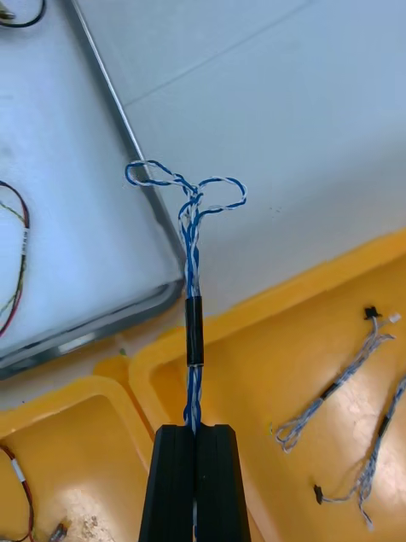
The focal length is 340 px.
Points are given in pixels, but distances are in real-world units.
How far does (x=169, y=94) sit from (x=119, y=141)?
0.192ft

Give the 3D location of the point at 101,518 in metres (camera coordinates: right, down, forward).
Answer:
(-0.099, 0.242, 0.324)

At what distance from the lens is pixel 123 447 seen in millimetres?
317

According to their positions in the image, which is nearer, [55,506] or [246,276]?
[246,276]

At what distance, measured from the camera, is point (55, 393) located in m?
0.245

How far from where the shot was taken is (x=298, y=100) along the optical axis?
284 mm

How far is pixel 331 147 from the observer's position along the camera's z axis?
0.940 feet

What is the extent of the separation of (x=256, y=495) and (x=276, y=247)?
0.765 feet

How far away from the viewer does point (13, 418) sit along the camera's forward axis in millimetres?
249

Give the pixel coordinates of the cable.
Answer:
[192, 255]

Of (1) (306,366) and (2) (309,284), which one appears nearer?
(2) (309,284)

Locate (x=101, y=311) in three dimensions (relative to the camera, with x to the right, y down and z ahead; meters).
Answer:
(-0.090, 0.037, 0.299)

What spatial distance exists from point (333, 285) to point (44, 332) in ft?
0.814

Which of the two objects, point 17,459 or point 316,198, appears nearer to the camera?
point 316,198

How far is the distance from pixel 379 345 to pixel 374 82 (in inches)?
8.81

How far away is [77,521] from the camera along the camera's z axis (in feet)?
1.065

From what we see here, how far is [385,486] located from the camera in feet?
1.019

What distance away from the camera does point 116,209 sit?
0.292m
